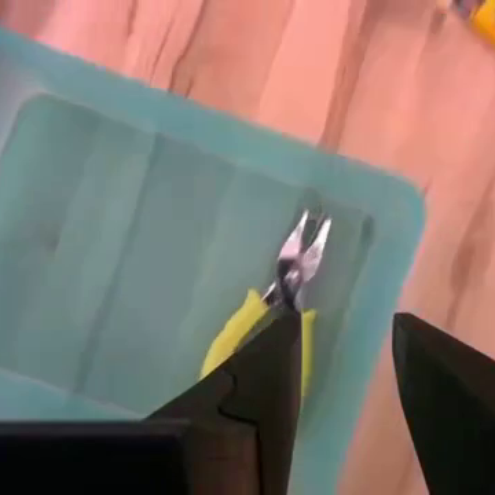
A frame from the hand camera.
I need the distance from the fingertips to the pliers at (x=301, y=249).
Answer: About 0.161 metres.
